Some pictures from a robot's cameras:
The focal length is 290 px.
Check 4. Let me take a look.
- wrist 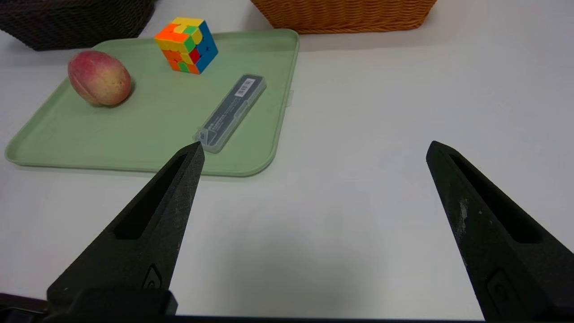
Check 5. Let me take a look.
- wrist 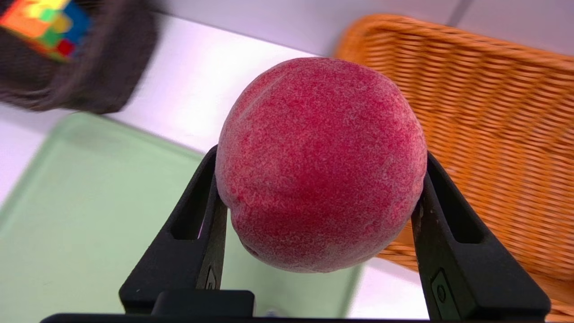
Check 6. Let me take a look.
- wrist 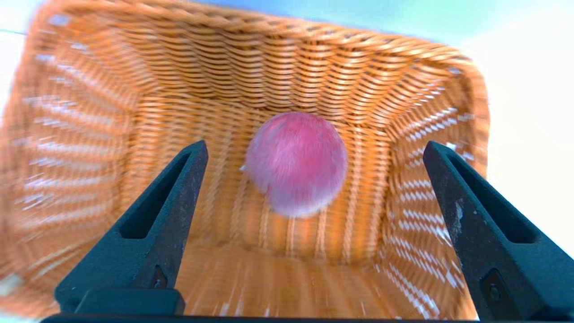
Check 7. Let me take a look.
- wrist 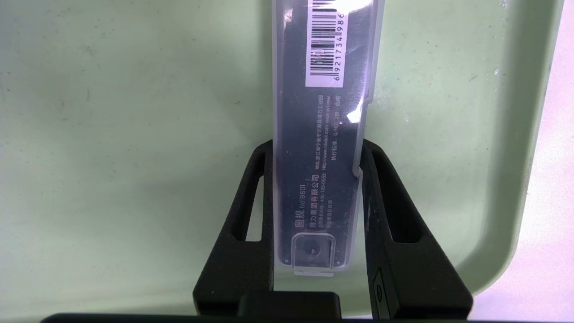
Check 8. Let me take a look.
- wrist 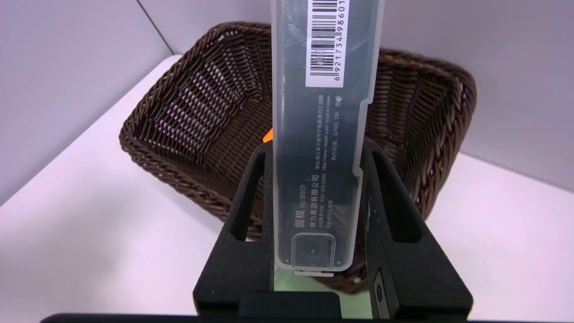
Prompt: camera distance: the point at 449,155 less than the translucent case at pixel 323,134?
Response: nope

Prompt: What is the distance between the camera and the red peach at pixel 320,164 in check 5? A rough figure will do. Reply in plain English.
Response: The red peach at pixel 320,164 in check 5 appears at a camera distance of 7 centimetres.

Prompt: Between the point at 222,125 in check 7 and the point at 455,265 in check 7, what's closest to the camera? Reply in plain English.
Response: Between the point at 455,265 in check 7 and the point at 222,125 in check 7, the nearer to the camera turns out to be the point at 222,125 in check 7.

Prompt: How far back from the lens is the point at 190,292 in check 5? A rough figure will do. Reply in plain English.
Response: The point at 190,292 in check 5 has a depth from the camera of 6 centimetres.

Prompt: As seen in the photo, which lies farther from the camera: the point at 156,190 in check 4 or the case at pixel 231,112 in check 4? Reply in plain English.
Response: Comparing the point at 156,190 in check 4 with the case at pixel 231,112 in check 4, the object at greater depth is the case at pixel 231,112 in check 4.

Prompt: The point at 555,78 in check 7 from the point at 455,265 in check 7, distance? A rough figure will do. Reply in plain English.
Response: A straight line from the point at 555,78 in check 7 to the point at 455,265 in check 7 would be 9 centimetres long.

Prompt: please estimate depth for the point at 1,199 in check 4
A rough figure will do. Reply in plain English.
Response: Looking through the camera, the point at 1,199 in check 4 is about 36 centimetres away.

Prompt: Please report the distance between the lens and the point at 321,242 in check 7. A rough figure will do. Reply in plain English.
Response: The z-distance from the camera to the point at 321,242 in check 7 is 12 centimetres.

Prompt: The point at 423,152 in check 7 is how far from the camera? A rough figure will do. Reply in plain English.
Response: The distance from the camera to the point at 423,152 in check 7 is 13 centimetres.

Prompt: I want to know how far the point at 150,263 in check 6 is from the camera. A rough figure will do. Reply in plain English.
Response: From where the picture was taken, the point at 150,263 in check 6 is about 7 centimetres away.

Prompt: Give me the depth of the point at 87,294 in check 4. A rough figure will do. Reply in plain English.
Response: The camera sees the point at 87,294 in check 4 at a depth of 6 centimetres.

